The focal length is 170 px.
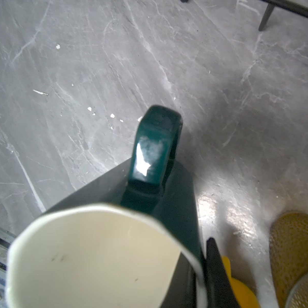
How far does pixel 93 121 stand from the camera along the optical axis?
0.210m

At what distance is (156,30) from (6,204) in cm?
27.0

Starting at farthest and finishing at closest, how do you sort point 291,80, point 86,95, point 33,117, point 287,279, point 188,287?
point 33,117
point 86,95
point 291,80
point 287,279
point 188,287

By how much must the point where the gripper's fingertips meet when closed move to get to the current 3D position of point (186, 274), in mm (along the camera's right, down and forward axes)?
(-10, -3, -24)

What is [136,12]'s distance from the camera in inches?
6.95

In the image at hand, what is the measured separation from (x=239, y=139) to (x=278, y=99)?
48mm

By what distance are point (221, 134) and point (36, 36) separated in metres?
0.225

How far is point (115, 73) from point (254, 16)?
144mm

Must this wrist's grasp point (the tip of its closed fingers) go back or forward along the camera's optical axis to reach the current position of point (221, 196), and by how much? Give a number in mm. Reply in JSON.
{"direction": "forward", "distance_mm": 74}

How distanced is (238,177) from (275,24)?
5.30 inches

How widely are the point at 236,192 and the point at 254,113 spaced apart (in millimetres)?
75

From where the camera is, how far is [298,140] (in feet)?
0.440

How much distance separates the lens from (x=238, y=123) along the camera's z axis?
0.152 meters

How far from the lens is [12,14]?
9.01 inches

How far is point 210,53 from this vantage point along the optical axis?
0.155 metres

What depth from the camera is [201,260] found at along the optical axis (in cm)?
6.7

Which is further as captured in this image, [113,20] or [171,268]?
[113,20]

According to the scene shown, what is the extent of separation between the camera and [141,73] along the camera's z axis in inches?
7.18

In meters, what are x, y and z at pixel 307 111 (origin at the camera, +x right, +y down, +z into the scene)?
(0.139, -0.036, 0.128)

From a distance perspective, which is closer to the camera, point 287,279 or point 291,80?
point 287,279

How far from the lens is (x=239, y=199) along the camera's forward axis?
16.1 centimetres

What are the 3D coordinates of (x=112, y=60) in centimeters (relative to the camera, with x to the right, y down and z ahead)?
(-4.1, -9.1, 19.3)

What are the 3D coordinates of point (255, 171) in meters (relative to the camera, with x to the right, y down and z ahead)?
(0.099, 0.017, 0.152)

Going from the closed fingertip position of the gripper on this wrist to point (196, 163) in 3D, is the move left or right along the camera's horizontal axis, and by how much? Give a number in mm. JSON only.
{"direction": "right", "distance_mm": 22}

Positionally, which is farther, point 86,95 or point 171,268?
point 86,95

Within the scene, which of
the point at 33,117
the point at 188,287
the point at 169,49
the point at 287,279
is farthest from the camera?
the point at 33,117

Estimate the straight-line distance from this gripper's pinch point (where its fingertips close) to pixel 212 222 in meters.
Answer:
0.092
